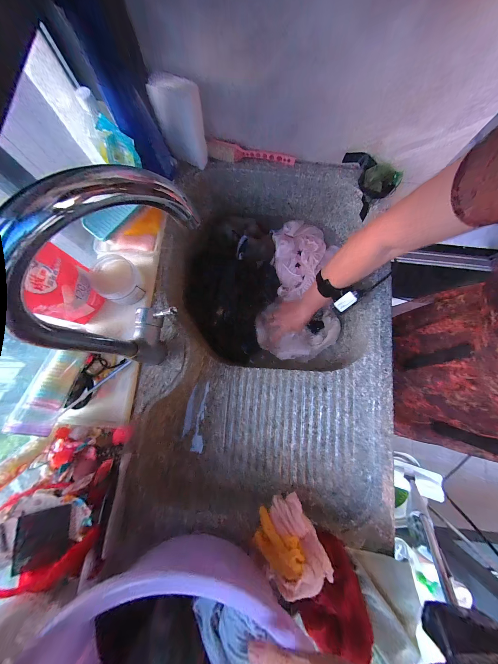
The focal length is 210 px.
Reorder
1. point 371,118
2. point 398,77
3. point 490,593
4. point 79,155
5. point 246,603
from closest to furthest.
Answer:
point 246,603 → point 398,77 → point 371,118 → point 79,155 → point 490,593

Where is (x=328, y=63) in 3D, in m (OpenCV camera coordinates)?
(0.135, -0.454, 0.363)

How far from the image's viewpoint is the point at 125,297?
0.415 metres

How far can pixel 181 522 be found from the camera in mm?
395

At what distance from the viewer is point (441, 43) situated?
0.327 metres

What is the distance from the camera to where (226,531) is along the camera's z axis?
1.308 feet

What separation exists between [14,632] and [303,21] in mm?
912

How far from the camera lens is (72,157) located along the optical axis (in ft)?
1.866

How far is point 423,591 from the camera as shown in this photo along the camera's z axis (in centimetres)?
71.1

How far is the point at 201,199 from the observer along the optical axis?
607 mm

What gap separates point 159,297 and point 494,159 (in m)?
0.505

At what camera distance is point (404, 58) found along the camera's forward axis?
34.7 cm

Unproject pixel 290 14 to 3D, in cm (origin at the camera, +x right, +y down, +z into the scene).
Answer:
(6.2, -47.1, 31.9)

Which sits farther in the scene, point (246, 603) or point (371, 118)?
point (371, 118)

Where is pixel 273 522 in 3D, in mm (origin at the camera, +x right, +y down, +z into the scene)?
(42, 330, 373)

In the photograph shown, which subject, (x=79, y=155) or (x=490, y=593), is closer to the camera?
(x=79, y=155)

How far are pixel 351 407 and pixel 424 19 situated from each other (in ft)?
2.049

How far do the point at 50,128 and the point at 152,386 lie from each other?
0.664 metres

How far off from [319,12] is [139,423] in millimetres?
717

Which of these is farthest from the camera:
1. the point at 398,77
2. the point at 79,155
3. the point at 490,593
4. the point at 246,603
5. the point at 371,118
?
the point at 490,593

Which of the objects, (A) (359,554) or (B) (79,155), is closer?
(A) (359,554)

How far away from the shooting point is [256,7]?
0.320 meters

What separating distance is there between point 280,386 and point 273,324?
184 millimetres
